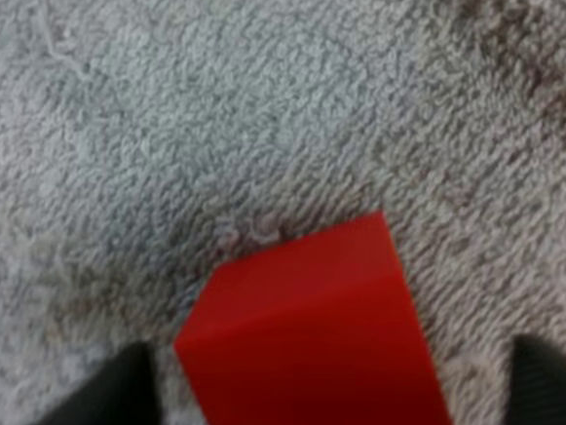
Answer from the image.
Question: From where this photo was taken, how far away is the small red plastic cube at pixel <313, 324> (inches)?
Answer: 3.7 inches

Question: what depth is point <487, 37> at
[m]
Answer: 0.112 metres

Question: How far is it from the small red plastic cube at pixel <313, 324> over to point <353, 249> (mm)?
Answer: 21 millimetres

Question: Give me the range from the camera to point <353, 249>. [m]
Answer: 0.109 metres

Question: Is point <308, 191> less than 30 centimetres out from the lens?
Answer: yes

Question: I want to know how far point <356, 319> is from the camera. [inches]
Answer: 3.7 inches

